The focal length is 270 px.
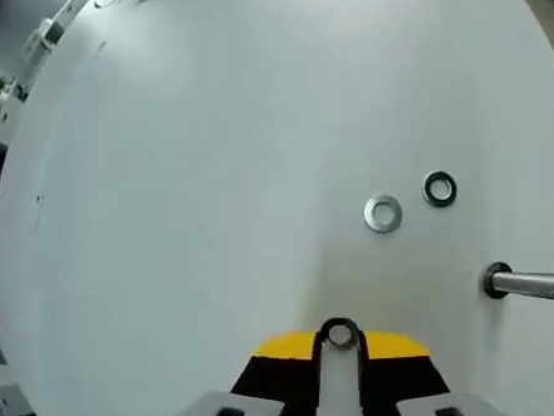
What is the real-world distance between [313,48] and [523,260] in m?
0.19

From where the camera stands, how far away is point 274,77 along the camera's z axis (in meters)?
0.17

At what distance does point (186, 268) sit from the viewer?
0.16 m

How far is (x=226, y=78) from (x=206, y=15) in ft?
0.38

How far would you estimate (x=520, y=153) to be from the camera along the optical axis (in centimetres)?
10.5

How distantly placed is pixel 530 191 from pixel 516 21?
0.17 meters

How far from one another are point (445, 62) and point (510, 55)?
0.07 metres

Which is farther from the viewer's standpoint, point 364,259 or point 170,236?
point 170,236

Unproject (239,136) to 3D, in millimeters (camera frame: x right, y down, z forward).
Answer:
(-25, -45, 163)

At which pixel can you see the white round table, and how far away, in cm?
(231, 160), 16.0 cm

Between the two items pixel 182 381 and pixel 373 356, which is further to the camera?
pixel 182 381

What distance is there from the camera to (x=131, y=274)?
0.17 meters

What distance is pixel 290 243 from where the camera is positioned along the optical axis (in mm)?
138

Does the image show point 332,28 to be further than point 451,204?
Yes

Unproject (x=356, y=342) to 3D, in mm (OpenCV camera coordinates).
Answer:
(36, 67, 115)

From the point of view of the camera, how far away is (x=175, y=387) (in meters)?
0.14

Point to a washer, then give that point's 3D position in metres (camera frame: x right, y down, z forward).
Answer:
(339, 333), at (0.029, 0.063, 0.120)

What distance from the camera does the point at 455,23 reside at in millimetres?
134

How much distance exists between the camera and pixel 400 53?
0.466 feet
